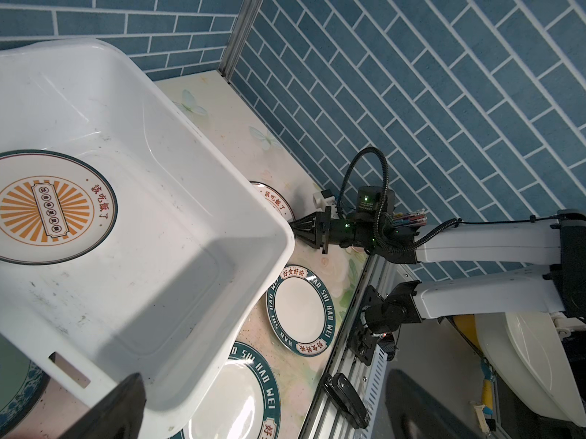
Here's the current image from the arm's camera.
Question: how far away is point <406, 42> from the camera in this shot
Roughly is fine. Spell it out.
Answer: sixty-two centimetres

Question: quick q: point <489, 238> farther from cam than point <418, 344>?
Answer: nope

Question: From where the camera stands, is point <53, 279> or point <426, 402> closer?
Answer: point <426, 402>

Question: How far away from the viewer does point <382, 15> sit? Roughly is fine. Spell it out.
Answer: sixty-two centimetres

Question: 18 centimetres — is point <151, 306> closer than that to the camera?
Answer: nope

